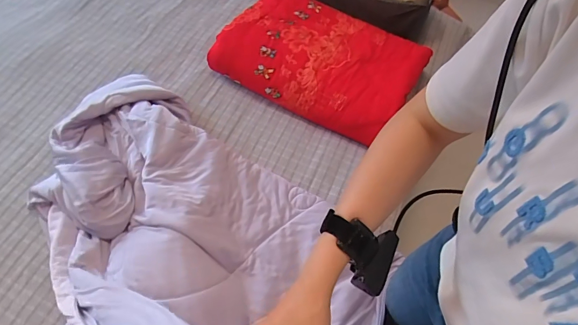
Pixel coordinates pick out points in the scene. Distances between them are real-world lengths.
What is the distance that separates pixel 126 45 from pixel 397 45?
84.5cm

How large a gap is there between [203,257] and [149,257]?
10.5cm

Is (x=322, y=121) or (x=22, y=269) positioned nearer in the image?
(x=22, y=269)

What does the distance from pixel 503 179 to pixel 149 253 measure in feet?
2.170

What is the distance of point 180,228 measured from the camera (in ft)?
2.557

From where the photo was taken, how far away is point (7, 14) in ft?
3.952

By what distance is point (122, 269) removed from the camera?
2.420 ft

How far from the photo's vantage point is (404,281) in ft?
2.218

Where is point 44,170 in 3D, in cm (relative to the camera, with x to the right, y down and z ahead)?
(-61.3, 2.0, 92.3)

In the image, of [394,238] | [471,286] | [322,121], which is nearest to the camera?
[471,286]

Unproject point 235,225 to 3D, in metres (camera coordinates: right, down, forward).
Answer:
(-0.121, 0.142, 0.838)

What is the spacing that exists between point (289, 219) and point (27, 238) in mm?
590

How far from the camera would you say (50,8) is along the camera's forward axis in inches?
48.76

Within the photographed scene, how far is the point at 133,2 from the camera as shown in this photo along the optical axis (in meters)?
1.272

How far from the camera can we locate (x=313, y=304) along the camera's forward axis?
1.196 ft

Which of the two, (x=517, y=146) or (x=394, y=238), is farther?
(x=394, y=238)

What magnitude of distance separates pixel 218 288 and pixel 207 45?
76.9cm

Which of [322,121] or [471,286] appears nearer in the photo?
[471,286]

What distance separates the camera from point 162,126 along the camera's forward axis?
2.927 feet

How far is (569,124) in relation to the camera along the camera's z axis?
233 millimetres

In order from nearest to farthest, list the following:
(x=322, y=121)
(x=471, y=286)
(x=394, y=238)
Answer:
(x=471, y=286) < (x=394, y=238) < (x=322, y=121)

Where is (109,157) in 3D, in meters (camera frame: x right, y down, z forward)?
(-0.423, -0.012, 0.864)

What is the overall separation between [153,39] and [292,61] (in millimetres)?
497
